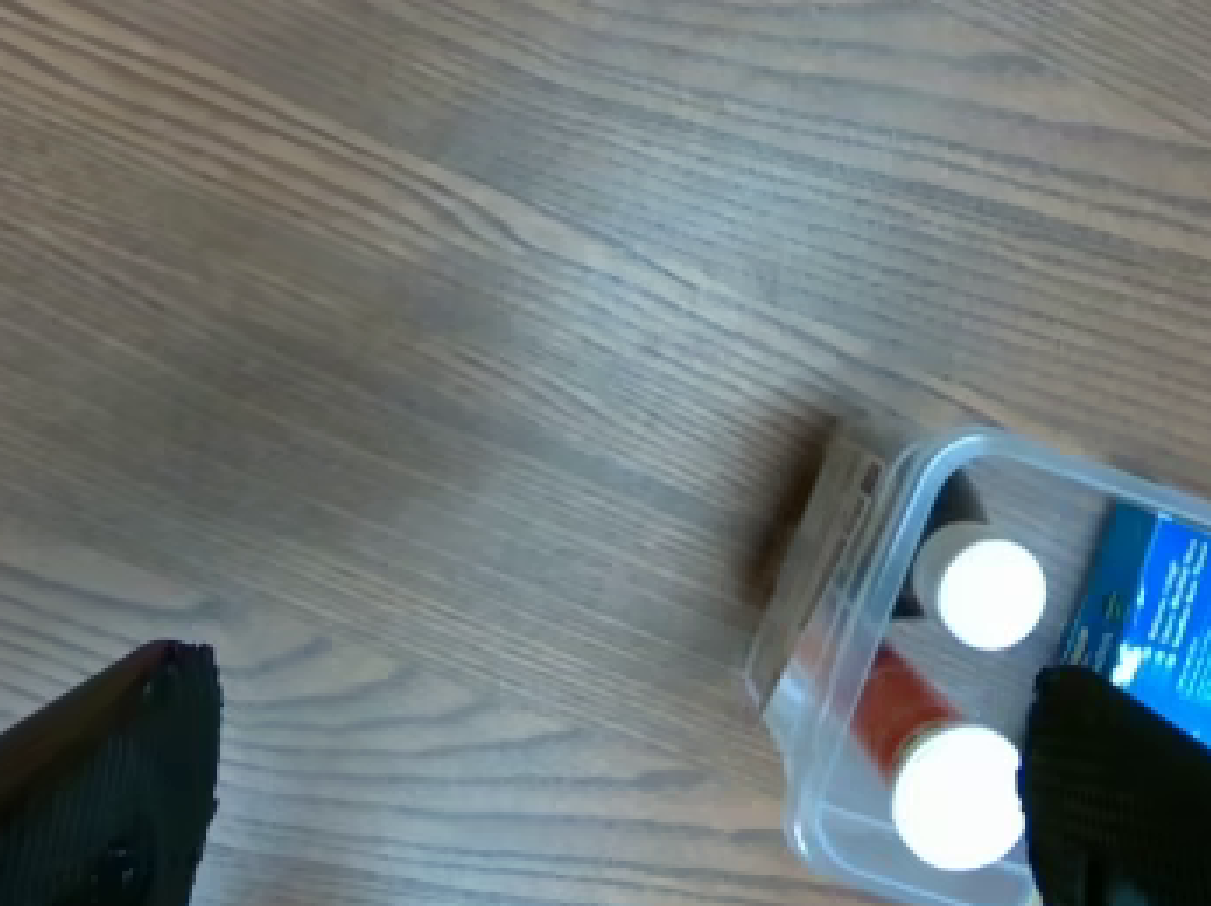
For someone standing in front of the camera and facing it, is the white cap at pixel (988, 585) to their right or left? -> left
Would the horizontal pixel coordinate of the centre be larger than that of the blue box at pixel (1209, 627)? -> no
